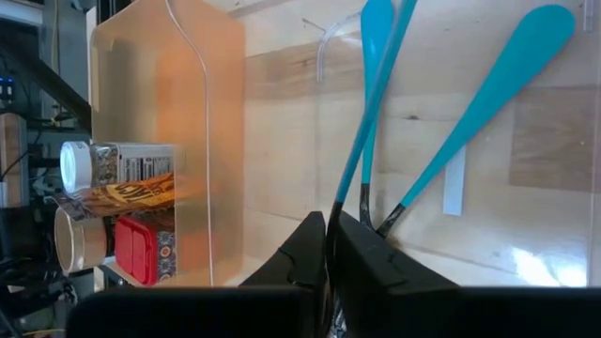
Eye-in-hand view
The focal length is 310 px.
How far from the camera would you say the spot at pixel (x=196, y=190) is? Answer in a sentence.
The distance between the camera and the spot at pixel (x=196, y=190) comes out to 24.4 cm.
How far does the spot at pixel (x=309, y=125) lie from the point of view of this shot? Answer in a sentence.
The spot at pixel (x=309, y=125) has a depth from the camera of 23.1 cm.
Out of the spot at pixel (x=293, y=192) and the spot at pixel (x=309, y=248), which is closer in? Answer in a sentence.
From the camera's viewpoint, the closer of the spot at pixel (x=293, y=192) and the spot at pixel (x=309, y=248) is the spot at pixel (x=309, y=248).
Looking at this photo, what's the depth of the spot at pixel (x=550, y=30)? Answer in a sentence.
The image puts the spot at pixel (x=550, y=30) at a depth of 13.5 cm.
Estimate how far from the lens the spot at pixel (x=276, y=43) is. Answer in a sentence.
The camera is separated from the spot at pixel (x=276, y=43) by 24.9 cm.
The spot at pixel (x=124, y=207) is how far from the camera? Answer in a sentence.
The spot at pixel (x=124, y=207) has a depth from the camera of 24.1 cm.
